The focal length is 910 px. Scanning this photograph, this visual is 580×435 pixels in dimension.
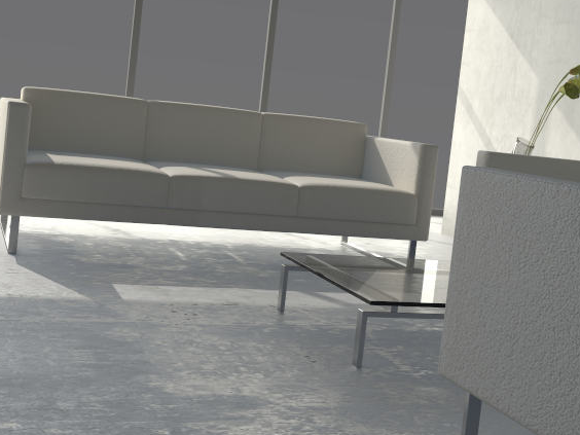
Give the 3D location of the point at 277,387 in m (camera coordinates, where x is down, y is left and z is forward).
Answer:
(0.41, 0.03, 2.24)

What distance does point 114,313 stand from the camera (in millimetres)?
2794

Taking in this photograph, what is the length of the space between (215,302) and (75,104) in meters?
1.48

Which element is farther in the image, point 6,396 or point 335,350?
point 335,350

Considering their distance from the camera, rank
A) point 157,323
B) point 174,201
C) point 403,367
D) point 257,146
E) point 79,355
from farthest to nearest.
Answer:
point 257,146 → point 174,201 → point 157,323 → point 403,367 → point 79,355

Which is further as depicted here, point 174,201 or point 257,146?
point 257,146

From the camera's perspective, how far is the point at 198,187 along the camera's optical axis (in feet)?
12.3

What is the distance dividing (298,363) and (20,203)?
5.16 feet

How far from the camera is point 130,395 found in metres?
2.05

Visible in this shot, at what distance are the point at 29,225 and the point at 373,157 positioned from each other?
170 centimetres

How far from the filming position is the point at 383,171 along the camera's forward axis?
14.6 feet

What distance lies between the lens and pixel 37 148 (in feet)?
13.4

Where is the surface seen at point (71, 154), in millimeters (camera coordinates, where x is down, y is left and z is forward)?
(-271, 944, 3922)

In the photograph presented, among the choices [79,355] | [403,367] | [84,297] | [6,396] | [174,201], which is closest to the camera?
[6,396]

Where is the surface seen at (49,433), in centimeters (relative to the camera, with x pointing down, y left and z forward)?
(41, 46, 178)

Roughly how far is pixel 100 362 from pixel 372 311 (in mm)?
734

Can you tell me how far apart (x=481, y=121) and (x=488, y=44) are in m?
0.47

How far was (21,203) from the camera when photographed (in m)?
3.53

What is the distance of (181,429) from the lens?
6.17 ft

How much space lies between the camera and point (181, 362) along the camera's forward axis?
235cm

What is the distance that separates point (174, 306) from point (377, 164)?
1820 mm

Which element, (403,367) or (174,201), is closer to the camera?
(403,367)

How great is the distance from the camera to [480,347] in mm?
1771
